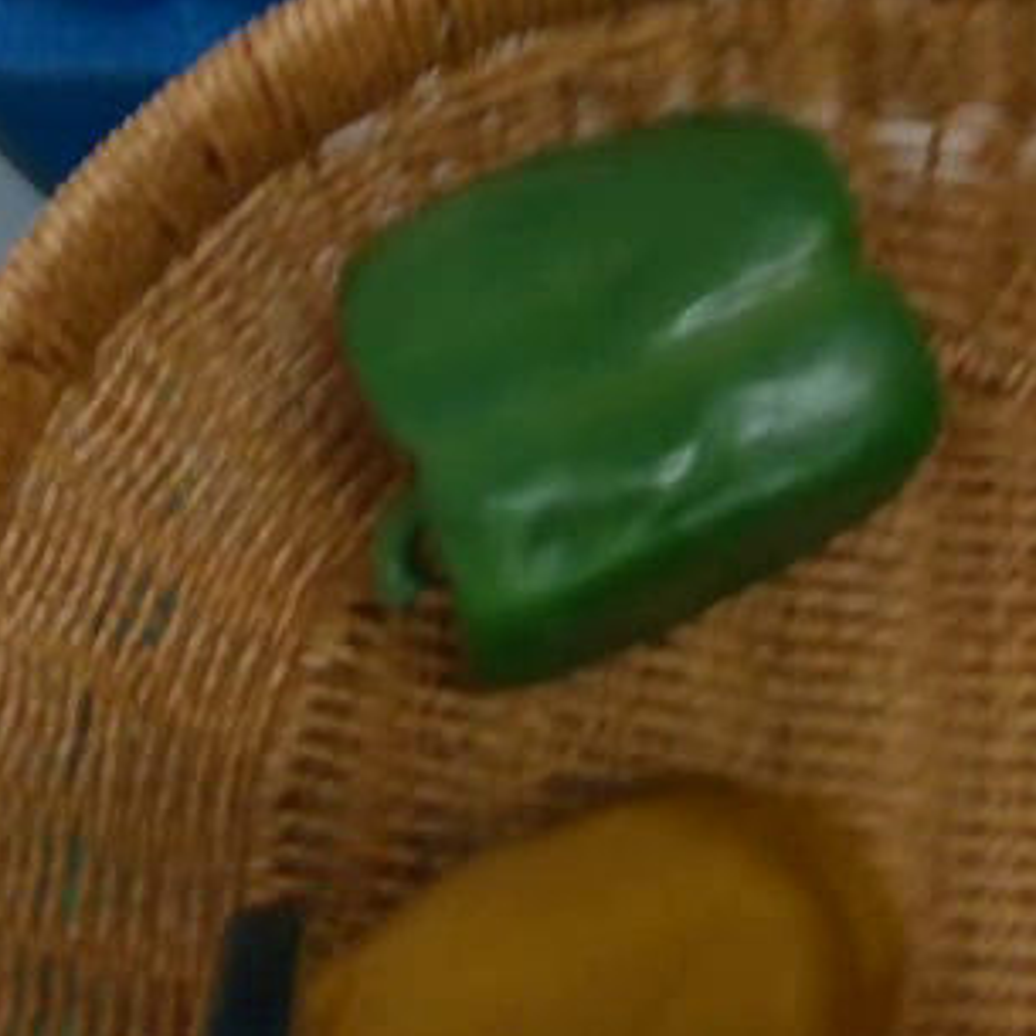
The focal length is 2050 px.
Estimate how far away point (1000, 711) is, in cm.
31.3
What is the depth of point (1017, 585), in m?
0.32
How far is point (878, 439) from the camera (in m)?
0.28
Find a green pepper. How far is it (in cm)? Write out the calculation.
Pixel: (636, 361)
Edges: (412, 486), (862, 261)
Apparent size = √((862 − 412)² + (486 − 261)²) = 503 px
Actual size ≈ 6.8 cm
Depth = focal length × actual size ÷ apparent size = 2050 × 6.8 ÷ 503 = 27.7 cm
